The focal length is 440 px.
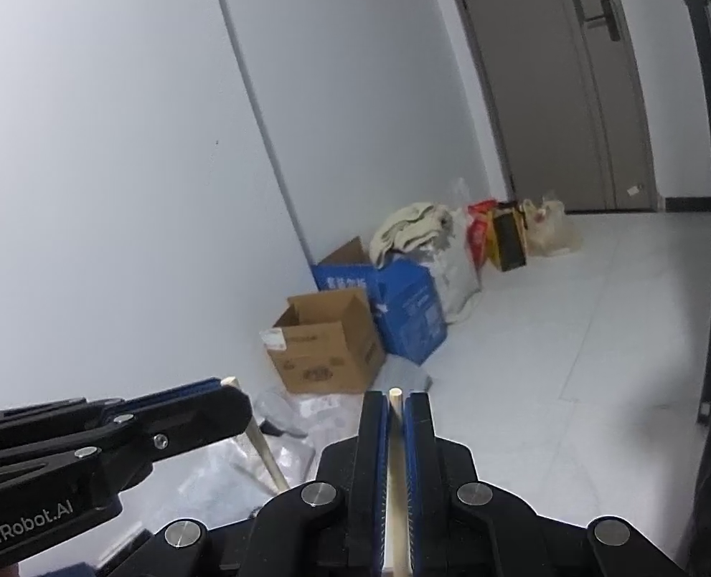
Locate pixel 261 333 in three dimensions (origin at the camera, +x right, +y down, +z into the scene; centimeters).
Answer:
(-25.0, 11.9, 115.4)

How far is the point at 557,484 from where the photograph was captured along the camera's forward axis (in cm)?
80.1

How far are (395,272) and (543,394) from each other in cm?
57.8

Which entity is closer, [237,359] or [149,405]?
[149,405]

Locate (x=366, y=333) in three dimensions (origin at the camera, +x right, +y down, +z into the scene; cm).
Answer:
(2.8, 11.9, 116.1)

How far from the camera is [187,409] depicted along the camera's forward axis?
0.137 meters

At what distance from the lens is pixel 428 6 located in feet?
6.201

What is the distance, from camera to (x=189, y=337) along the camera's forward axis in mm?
1073

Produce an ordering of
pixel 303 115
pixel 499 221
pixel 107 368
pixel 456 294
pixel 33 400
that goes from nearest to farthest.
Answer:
pixel 33 400 → pixel 107 368 → pixel 303 115 → pixel 456 294 → pixel 499 221

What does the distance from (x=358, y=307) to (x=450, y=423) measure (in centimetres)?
38.9

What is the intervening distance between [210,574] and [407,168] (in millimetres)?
1811

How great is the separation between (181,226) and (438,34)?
1688 millimetres

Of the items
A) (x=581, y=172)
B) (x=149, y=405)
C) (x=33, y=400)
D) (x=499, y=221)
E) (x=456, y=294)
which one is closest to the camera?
(x=149, y=405)

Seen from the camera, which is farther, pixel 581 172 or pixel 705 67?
pixel 581 172

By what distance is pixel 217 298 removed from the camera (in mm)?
1137

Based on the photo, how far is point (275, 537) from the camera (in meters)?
0.068

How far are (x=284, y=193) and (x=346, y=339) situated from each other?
515 millimetres

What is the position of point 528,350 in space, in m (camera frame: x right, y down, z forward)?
(0.520, 0.190, 1.257)

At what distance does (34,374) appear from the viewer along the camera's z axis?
2.544ft

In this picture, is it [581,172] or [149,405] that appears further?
[581,172]

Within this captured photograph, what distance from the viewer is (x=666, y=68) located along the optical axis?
146.3cm

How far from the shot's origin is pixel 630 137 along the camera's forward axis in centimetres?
177.3

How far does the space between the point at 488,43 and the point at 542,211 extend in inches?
38.51
